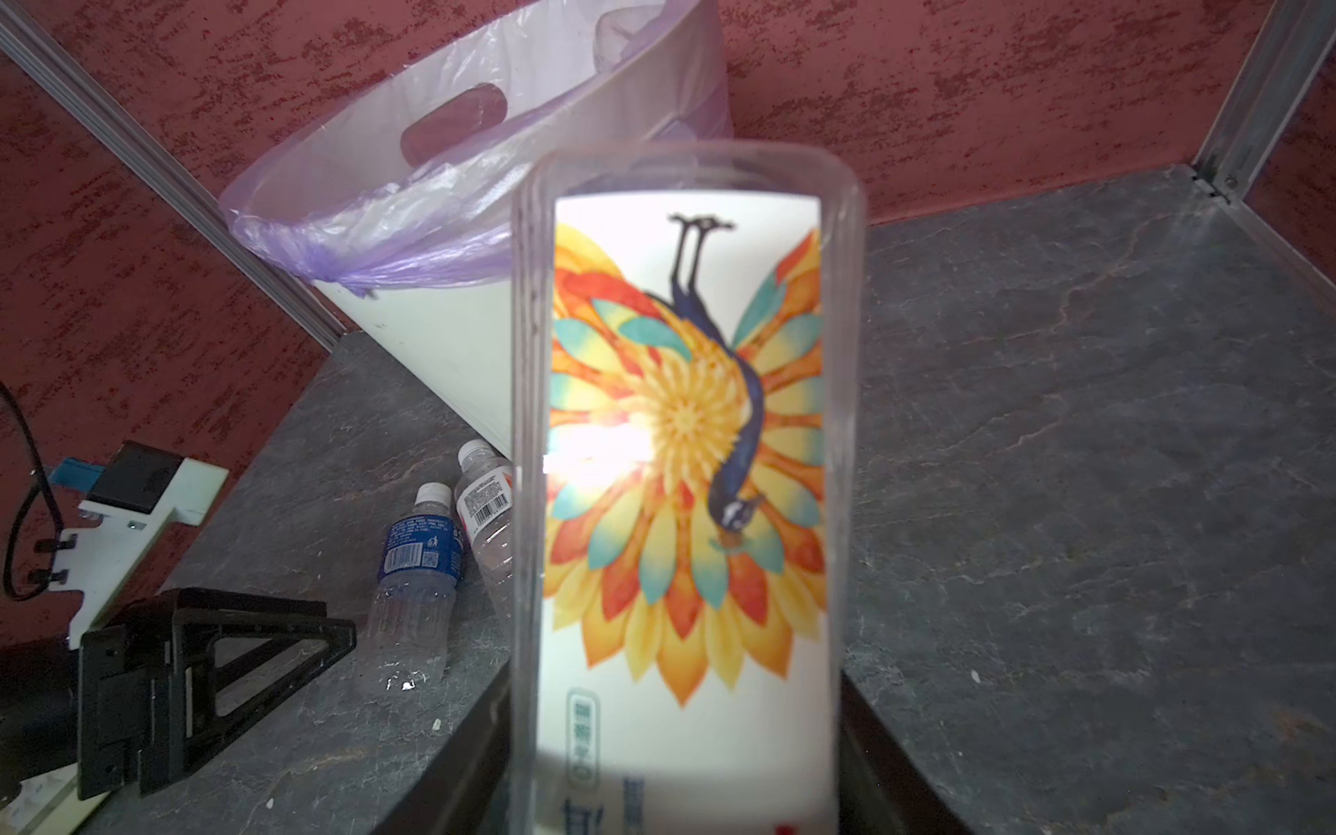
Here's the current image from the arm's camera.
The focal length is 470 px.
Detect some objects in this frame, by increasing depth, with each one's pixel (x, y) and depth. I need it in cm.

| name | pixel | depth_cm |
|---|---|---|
| white trash bin | [394, 205] | 16.4 |
| clear plastic bottle | [402, 650] | 34.2 |
| clear plastic bottle | [484, 491] | 39.5 |

